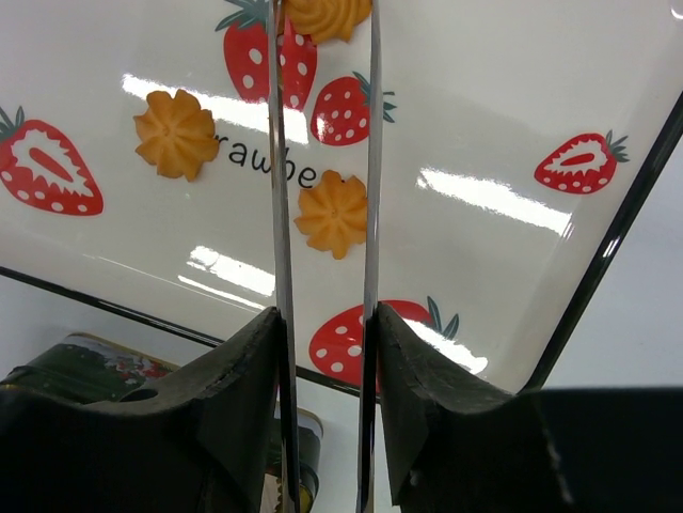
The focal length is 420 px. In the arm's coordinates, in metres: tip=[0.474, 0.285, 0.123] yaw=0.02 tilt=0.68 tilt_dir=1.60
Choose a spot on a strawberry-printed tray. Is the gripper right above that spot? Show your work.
Strawberry-printed tray: pixel (512, 117)
Where the gripper would land: (336, 265)
Offset right in the picture: about 0.090 m
Offset up in the picture: about 0.076 m
Picture right, in the arm's axes = (cos(yaw), sin(yaw)) = (cos(0.02), sin(0.02)) = (1.000, 0.020)
Picture up, in the arm's axes = (-sin(yaw), cos(yaw)) = (-0.020, 1.000)
Move = offset right * picture right + offset up * picture up = 0.090 * (1.000, 0.020) + 0.076 * (-0.020, 1.000) = (0.088, 0.078) m
Target = tip + move = (0.474, 0.285) + (0.088, 0.078) = (0.562, 0.363) m
Distance to move = sqrt(0.088^2 + 0.078^2) = 0.118 m
Lined up (within 0.02 m)? 0.118 >= 0.02, so no
